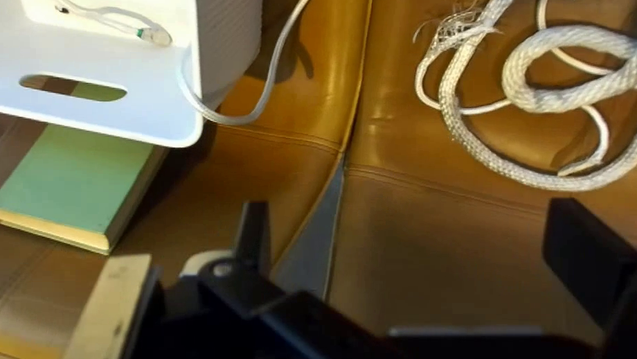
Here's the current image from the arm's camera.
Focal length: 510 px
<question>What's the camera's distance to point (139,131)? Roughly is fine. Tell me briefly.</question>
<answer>Close to 368 millimetres.</answer>
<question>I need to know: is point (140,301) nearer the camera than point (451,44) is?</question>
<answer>Yes</answer>
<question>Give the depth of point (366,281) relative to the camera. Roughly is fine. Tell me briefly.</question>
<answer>About 417 millimetres from the camera.</answer>
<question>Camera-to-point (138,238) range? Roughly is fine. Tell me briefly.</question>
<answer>Its depth is about 424 millimetres.</answer>
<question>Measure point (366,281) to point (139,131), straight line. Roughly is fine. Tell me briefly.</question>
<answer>My estimate is 212 millimetres.</answer>
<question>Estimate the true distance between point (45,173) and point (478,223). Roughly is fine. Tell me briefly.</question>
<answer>About 378 millimetres, straight-line.</answer>
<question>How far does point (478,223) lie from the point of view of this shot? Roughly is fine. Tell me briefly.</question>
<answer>460 millimetres from the camera.</answer>
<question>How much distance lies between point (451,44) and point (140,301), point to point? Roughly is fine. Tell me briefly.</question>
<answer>approx 384 millimetres</answer>
